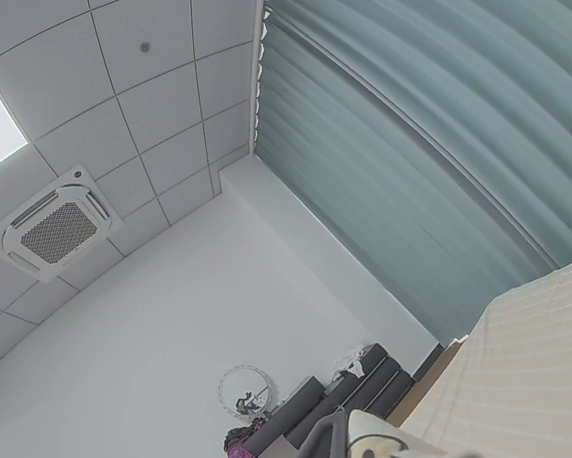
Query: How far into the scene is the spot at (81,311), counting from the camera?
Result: The depth at the spot at (81,311) is 300 cm.
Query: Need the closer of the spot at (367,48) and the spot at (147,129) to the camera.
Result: Measured from the camera, the closer of the spot at (367,48) and the spot at (147,129) is the spot at (367,48).
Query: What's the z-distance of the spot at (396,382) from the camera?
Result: The estimated depth of the spot at (396,382) from the camera is 256 cm.
